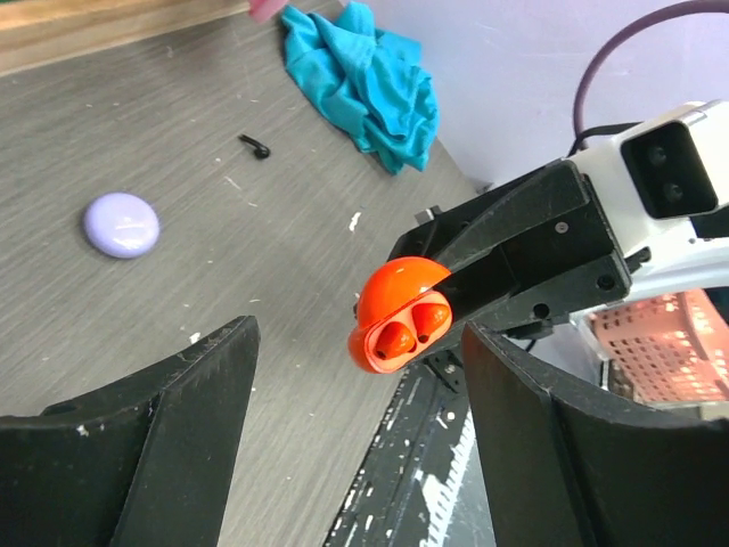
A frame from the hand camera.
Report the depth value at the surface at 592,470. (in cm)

6.4 centimeters

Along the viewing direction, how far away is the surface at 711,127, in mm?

174 millimeters

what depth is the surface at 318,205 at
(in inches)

19.0 inches

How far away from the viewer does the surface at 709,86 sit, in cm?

56.3 centimeters

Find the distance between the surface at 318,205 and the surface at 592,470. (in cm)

44.0 centimeters

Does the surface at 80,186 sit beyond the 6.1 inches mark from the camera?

yes

